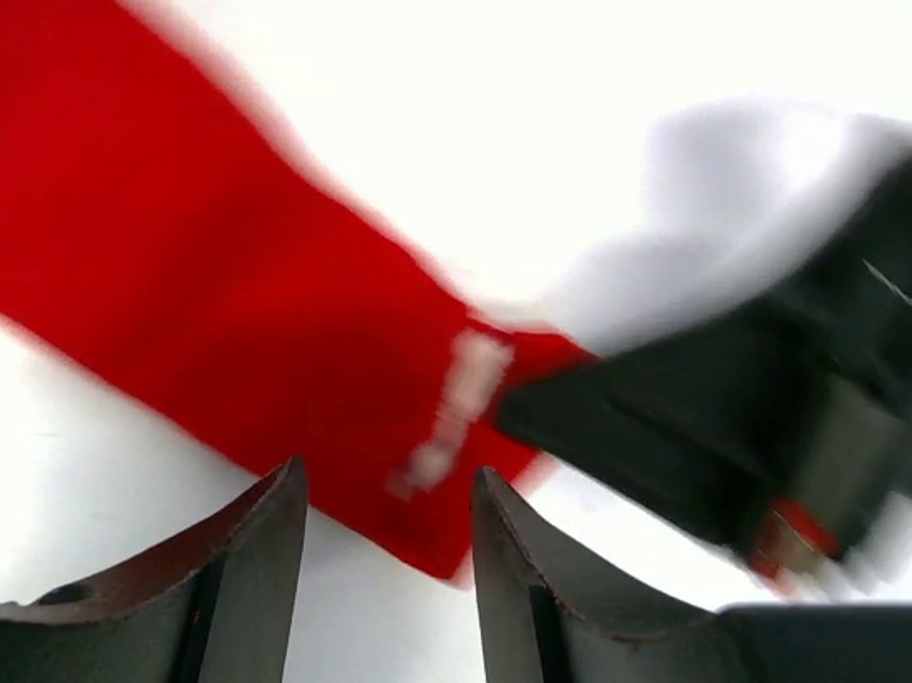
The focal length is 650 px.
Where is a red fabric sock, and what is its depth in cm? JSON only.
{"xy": [75, 178], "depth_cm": 15.4}
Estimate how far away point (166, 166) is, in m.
0.163
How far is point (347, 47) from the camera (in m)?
0.191
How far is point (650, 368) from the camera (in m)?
0.172
